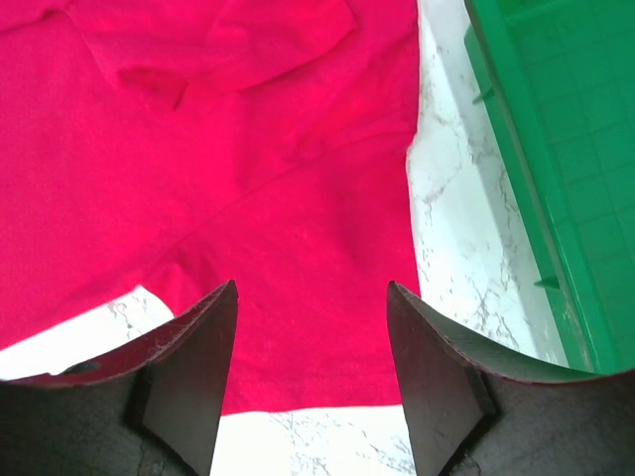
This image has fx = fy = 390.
Out of the surface at (62,325) and the surface at (436,427), which is closer in?
The surface at (436,427)
From the surface at (165,134), how far is the surface at (291,362) (inches)?
7.2 inches
How far back from the lens is the surface at (450,236) (inches)?
10.4 inches
Check: the surface at (165,134) nearer than 20 inches to camera?
Yes
Depth of the surface at (291,362) from the viewer (inches)?
10.7 inches
i need the depth for the surface at (193,31)
(in inches)
10.5 inches
